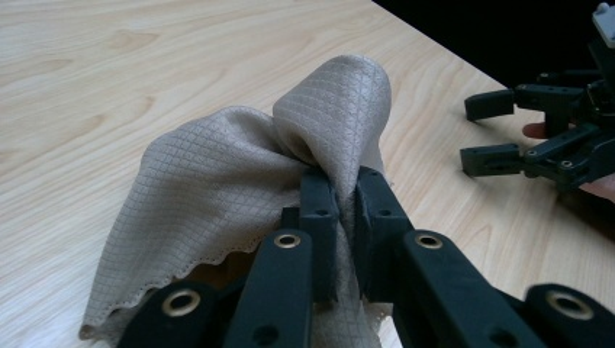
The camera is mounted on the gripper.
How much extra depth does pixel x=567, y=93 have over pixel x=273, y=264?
17.9 cm
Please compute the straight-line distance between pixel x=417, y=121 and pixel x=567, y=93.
11.2 cm
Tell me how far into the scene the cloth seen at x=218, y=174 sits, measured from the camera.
10.5 cm
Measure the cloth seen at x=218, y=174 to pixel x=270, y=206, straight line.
2.1 cm
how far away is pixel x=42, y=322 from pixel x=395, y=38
39.4 cm
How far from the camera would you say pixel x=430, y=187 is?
23.4 cm
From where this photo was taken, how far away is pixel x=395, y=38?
37.4 cm
